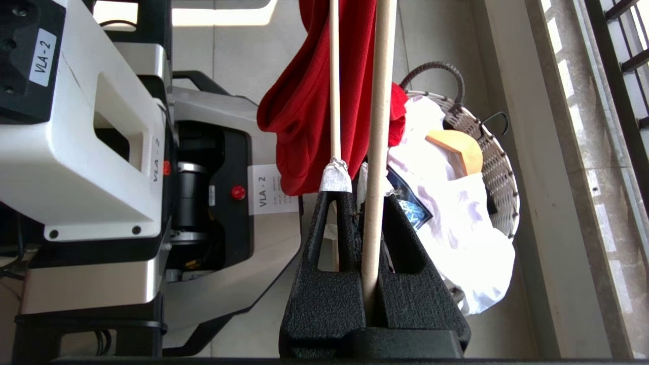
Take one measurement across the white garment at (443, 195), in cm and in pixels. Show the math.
Physical span ≈ 34.2 cm
Edge pixels: (405, 124), (500, 299)
Span in the image = sqrt((500 - 405)^2 + (299 - 124)^2) = 199 px
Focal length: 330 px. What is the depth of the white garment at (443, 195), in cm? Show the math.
Distance from the camera = focal length * physical span / span in the image = 330 * 34.2 / 199 = 56.7 cm
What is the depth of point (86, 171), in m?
0.267
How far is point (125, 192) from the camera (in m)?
0.345
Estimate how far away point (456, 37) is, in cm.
113.0
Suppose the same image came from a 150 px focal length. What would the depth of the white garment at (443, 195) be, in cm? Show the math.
Distance from the camera = focal length * physical span / span in the image = 150 * 34.2 / 199 = 25.8 cm
